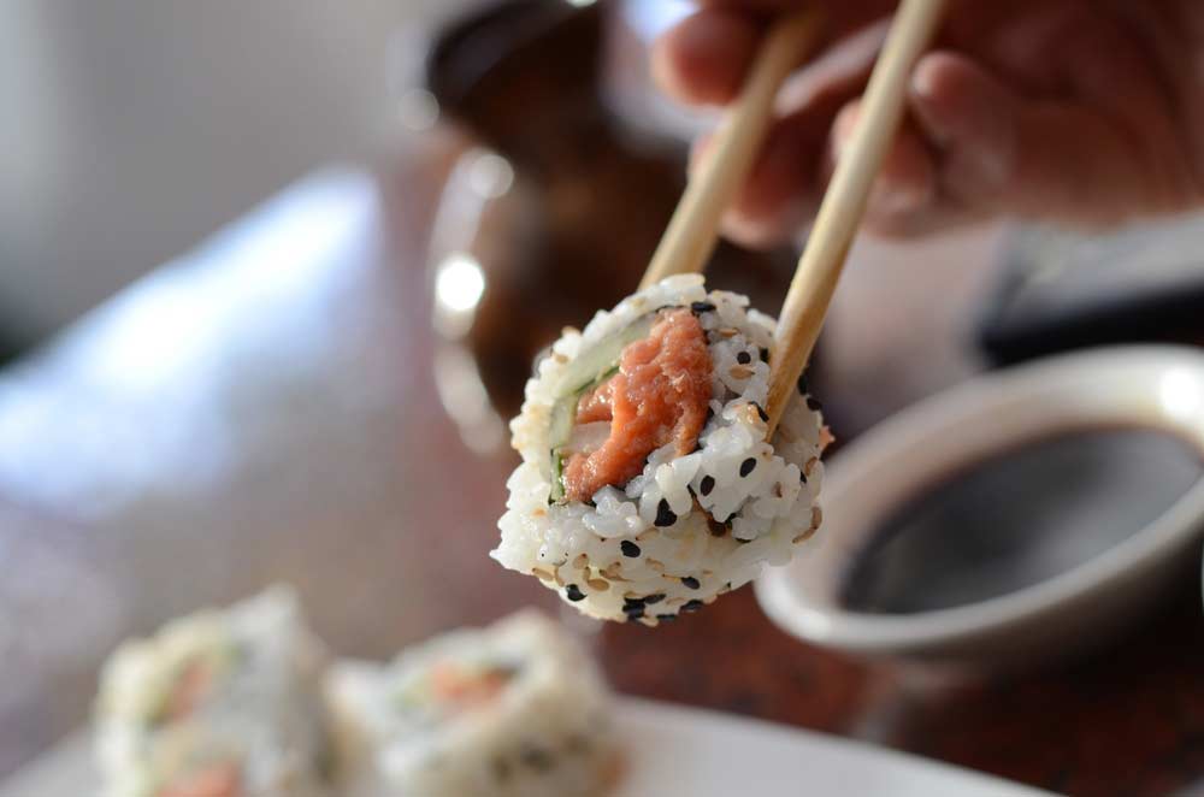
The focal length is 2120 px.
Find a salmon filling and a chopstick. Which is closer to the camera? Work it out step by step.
Salmon filling: at (644, 405), depth: about 25.3 cm
Chopstick: at (731, 152), depth: about 30.7 cm
Comparison: 25.3 < 30.7
Answer: salmon filling
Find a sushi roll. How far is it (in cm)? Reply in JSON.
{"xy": [660, 458], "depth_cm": 25.1}
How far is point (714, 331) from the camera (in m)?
0.259
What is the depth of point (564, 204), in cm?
42.3
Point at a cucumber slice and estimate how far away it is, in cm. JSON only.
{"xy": [586, 381], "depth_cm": 26.6}
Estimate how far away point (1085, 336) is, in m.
0.411
